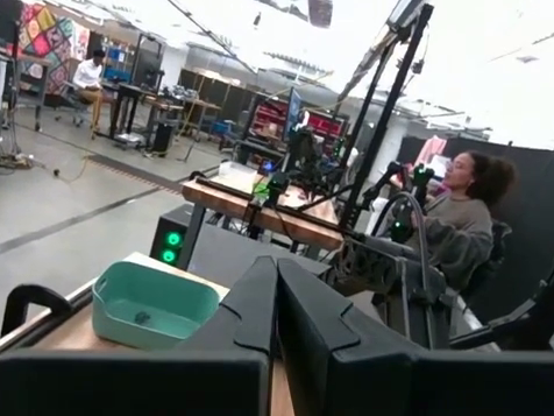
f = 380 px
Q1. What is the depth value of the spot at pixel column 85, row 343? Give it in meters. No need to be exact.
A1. I'd estimate 0.56 meters.

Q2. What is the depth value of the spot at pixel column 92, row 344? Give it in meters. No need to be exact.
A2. 0.56 meters from the camera.

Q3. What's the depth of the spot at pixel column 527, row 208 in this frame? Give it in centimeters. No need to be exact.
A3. 334 centimeters, roughly.

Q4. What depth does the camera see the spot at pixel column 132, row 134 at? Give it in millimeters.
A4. Around 5850 millimeters.

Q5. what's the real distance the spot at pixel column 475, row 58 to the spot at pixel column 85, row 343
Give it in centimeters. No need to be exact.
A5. Looks like 543 centimeters.

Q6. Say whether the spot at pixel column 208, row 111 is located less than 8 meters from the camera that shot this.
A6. yes

